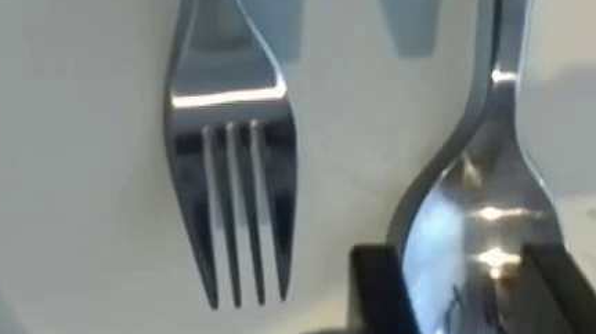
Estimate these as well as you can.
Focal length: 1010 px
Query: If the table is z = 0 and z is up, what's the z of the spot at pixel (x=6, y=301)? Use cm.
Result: 0cm
